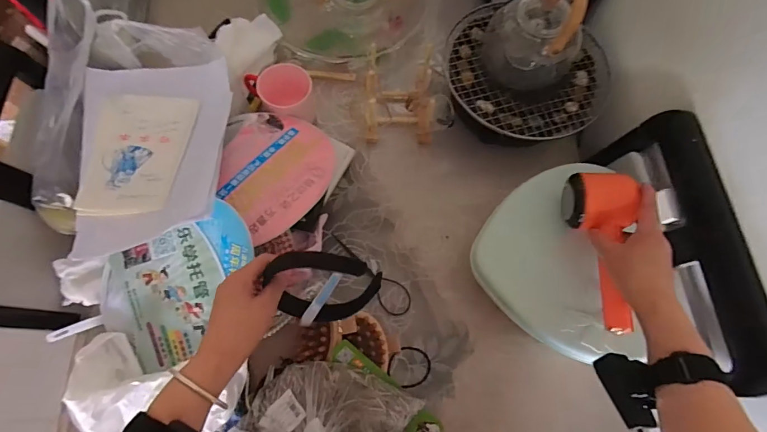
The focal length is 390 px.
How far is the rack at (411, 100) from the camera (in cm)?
66.6
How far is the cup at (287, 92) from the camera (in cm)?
64.0
